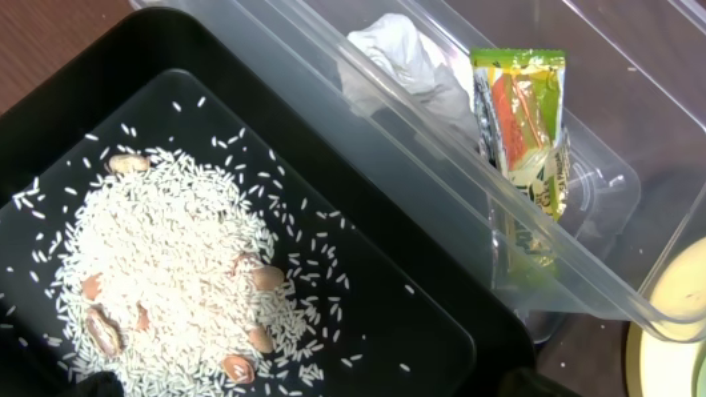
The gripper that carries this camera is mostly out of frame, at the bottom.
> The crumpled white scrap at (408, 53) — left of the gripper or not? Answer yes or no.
No
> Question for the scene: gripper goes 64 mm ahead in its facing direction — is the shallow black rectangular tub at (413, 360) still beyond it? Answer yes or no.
Yes
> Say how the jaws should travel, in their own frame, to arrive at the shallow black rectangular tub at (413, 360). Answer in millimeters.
right by 59 / down by 94 / forward by 117
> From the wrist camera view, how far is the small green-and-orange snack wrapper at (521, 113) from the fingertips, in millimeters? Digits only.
220
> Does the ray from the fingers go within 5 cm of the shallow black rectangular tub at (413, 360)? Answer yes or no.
No
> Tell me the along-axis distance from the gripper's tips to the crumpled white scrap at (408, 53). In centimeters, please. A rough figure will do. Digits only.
18
